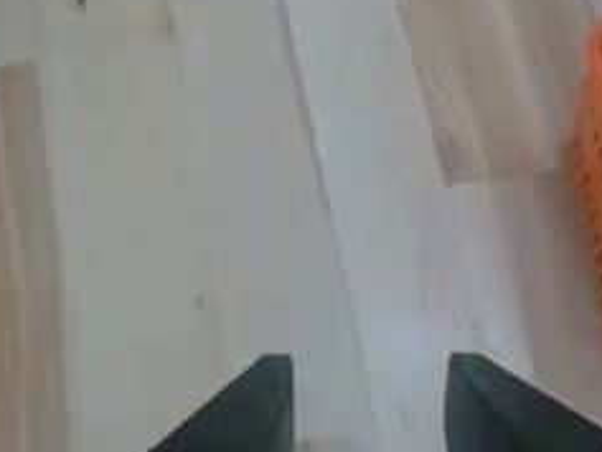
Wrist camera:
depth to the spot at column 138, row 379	0.268 m
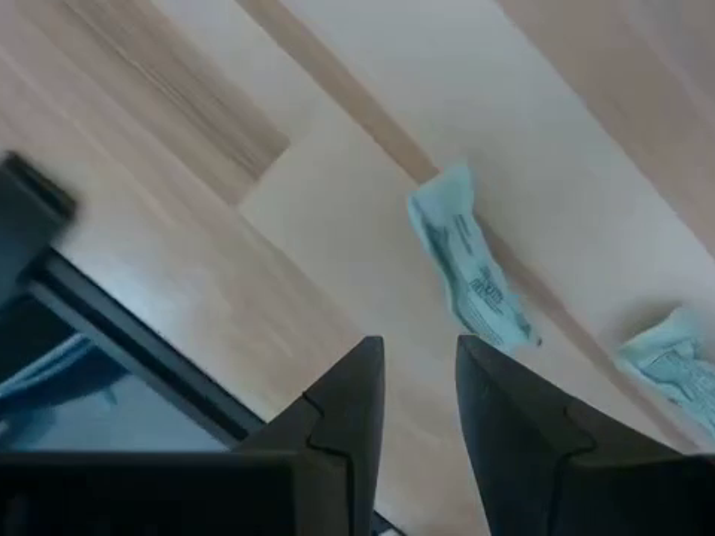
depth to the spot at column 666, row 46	0.112 m
